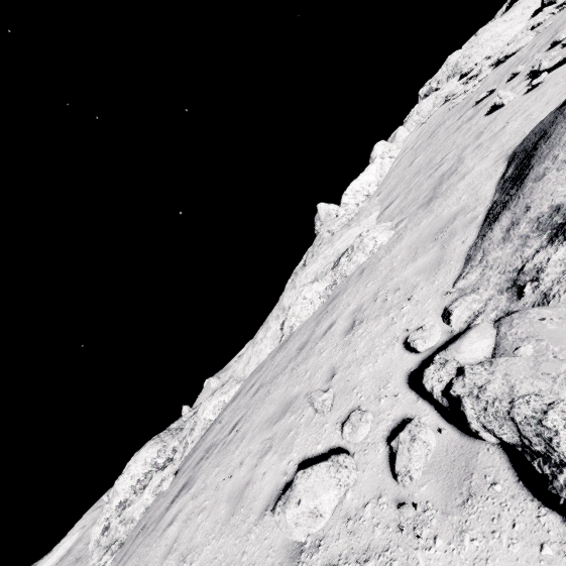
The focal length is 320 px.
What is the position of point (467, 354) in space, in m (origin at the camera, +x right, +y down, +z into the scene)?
(2.17, 0.84, 3.77)

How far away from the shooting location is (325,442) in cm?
504

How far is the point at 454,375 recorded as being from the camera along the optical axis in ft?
12.1

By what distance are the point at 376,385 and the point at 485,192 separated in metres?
5.36

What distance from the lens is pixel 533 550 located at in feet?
8.05

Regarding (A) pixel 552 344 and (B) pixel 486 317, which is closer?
(A) pixel 552 344

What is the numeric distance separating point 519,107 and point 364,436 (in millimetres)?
11971

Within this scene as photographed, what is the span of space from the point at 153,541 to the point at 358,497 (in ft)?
21.0

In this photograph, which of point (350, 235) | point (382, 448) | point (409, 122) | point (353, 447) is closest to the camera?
point (382, 448)

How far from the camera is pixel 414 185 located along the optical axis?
43.1ft

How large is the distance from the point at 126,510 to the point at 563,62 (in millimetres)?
22687

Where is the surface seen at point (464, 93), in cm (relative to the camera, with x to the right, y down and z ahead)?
(1246, -1298, 2177)

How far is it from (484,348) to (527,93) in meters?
12.2

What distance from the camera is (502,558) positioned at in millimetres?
2544

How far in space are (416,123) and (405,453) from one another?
50186 millimetres

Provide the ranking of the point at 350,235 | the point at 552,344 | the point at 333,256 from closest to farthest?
the point at 552,344
the point at 333,256
the point at 350,235

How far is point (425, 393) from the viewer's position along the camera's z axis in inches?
169

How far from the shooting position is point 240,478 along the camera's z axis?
6334mm

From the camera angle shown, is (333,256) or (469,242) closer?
(469,242)

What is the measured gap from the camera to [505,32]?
51738 mm

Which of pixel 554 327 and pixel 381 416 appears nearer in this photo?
pixel 554 327

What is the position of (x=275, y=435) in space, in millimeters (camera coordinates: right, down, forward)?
(-127, 3011, 6437)

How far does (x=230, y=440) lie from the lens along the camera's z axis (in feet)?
27.5
